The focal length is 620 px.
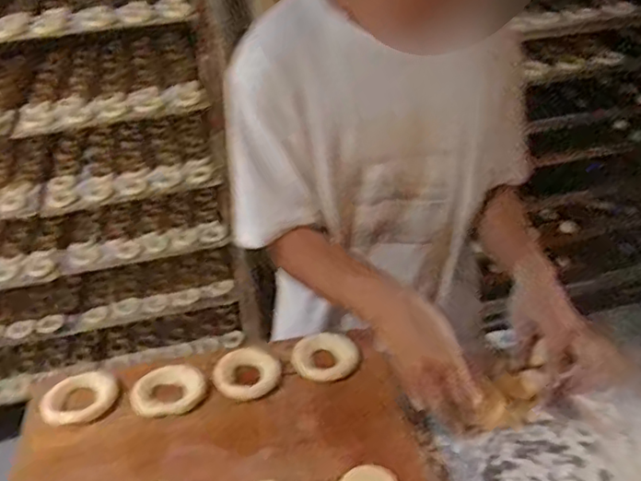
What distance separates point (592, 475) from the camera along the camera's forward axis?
67.3 centimetres

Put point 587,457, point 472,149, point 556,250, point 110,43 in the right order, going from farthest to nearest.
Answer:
point 110,43 > point 556,250 > point 472,149 > point 587,457

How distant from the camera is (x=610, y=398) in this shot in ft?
2.48

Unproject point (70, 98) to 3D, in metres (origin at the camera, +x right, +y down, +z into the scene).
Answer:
(-0.649, -0.369, 1.611)

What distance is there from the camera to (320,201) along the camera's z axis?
2.762 ft

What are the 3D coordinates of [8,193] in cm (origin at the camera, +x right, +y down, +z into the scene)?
(-77.7, -11.8, 154.7)

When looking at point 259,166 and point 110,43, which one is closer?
point 259,166

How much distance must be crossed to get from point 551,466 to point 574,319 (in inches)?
8.09

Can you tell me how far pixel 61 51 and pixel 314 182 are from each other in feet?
3.59

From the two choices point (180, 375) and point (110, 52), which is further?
point (110, 52)

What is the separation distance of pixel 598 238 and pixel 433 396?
2.556ft

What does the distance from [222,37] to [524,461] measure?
41.28 inches

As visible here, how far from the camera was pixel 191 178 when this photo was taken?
1523mm

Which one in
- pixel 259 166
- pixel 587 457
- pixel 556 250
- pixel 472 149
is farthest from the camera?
pixel 556 250

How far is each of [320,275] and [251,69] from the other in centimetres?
27.2

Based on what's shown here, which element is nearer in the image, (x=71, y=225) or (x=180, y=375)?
(x=180, y=375)

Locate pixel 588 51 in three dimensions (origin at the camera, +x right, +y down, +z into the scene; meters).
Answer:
(0.416, -0.294, 0.965)

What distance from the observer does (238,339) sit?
72.67 inches

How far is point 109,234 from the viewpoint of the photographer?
1691 millimetres

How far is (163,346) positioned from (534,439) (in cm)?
143.6

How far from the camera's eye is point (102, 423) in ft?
2.41

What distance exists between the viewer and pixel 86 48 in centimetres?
161.2

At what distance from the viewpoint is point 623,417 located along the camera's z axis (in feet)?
2.41
